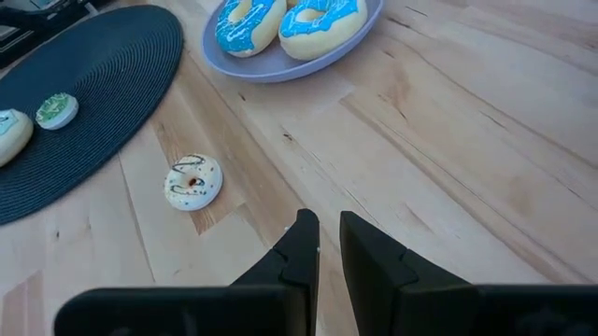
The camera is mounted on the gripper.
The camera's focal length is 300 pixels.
I need to know which is nearer the camera, pixel (444, 20) or pixel (555, 258).
A) pixel (444, 20) B) pixel (555, 258)
Answer:
B)
Ranking pixel (263, 36) and pixel (238, 192) by distance from the camera, which comes out farther?
A) pixel (263, 36) B) pixel (238, 192)
Answer:
A)
Is it pixel (484, 105) or pixel (215, 123) that's closer to the camera?
A) pixel (215, 123) B) pixel (484, 105)
Answer:
B)
What is the depth value of pixel (89, 194)?
A) 7.8 inches B) 5.3 inches C) 3.7 inches D) 11.4 inches
Answer:
D)
How far off is pixel (555, 258) from pixel (444, 20)?
A) 13.4 inches B) 5.3 inches C) 8.4 inches D) 3.3 inches
Answer:
C)
Distance, pixel (215, 123) to pixel (89, 194)?
A) 10.1 inches B) 18.5 inches C) 34.0 inches D) 5.5 inches
Answer:
D)
